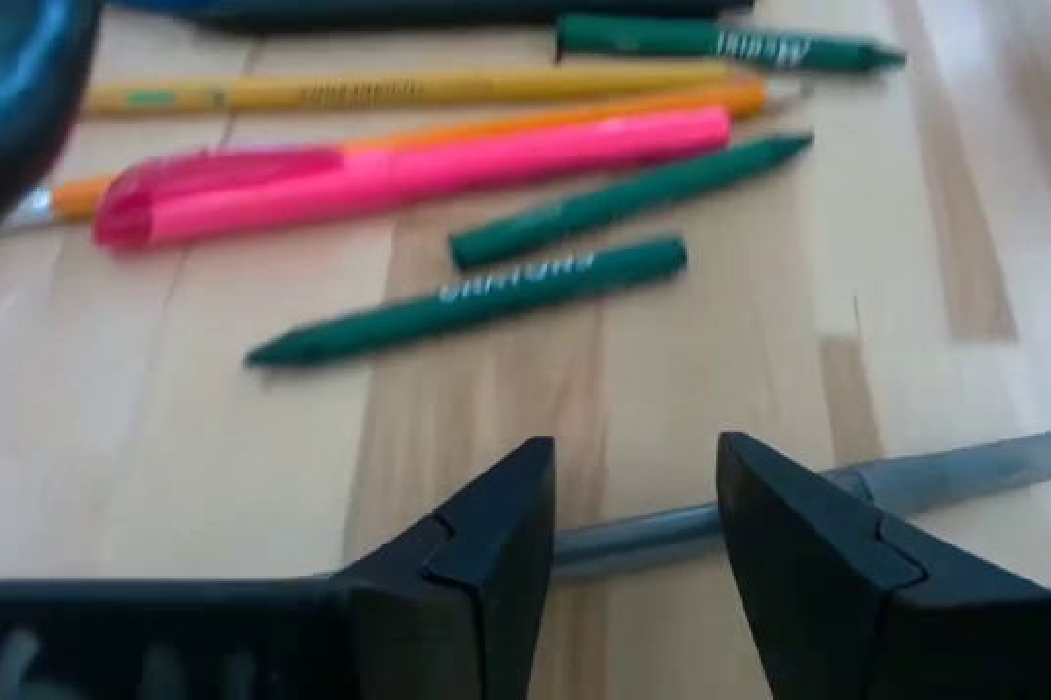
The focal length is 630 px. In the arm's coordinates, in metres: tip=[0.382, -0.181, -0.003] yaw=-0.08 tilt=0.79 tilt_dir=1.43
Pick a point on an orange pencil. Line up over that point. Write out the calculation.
Orange pencil: pixel (538, 119)
Where the gripper would land: (639, 468)
Offset right in the image ≈ -0.020 m
Offset up in the image ≈ 0.072 m
Image right, in the arm's axes = (cos(yaw), sin(yaw)) = (cos(-0.08), sin(-0.08)) = (0.997, -0.080)
Image up, in the arm's axes = (-sin(yaw), cos(yaw)) = (0.080, 0.997)
Move = offset right · image right + offset up · image up = -0.020 · (0.997, -0.080) + 0.072 · (0.080, 0.997) = (-0.014, 0.073) m
Goal = tip + move = (0.382, -0.181) + (-0.014, 0.073) = (0.368, -0.108) m
Distance to move = √((-0.014)² + 0.073²) = 0.074 m
Lined up before moving (within 0.02 m)? 0.074 ≥ 0.02, so no
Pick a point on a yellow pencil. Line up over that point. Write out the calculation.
Yellow pencil: pixel (345, 88)
Where the gripper would land: (639, 468)
Offset right in the image ≈ -0.063 m
Offset up in the image ≈ 0.083 m
Image right, in the arm's axes = (cos(yaw), sin(yaw)) = (cos(-0.08), sin(-0.08)) = (0.997, -0.080)
Image up, in the arm's axes = (-sin(yaw), cos(yaw)) = (0.080, 0.997)
Move = offset right · image right + offset up · image up = -0.063 · (0.997, -0.080) + 0.083 · (0.080, 0.997) = (-0.056, 0.088) m
Goal = tip + move = (0.382, -0.181) + (-0.056, 0.088) = (0.326, -0.093) m
Distance to move = √((-0.056)² + 0.088²) = 0.104 m
Lined up before moving (within 0.02 m)? 0.104 ≥ 0.02, so no
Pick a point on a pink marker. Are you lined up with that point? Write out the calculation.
Pink marker: pixel (403, 166)
Where the gripper would land: (639, 468)
Offset right in the image ≈ -0.046 m
Offset up in the image ≈ 0.059 m
Image right, in the arm's axes = (cos(yaw), sin(yaw)) = (cos(-0.08), sin(-0.08)) = (0.997, -0.080)
Image up, in the arm's axes = (-sin(yaw), cos(yaw)) = (0.080, 0.997)
Move = offset right · image right + offset up · image up = -0.046 · (0.997, -0.080) + 0.059 · (0.080, 0.997) = (-0.041, 0.063) m
Goal = tip + move = (0.382, -0.181) + (-0.041, 0.063) = (0.341, -0.118) m
Distance to move = √((-0.041)² + 0.063²) = 0.075 m
Lined up (within 0.02 m)? 0.075 ≥ 0.02, so no
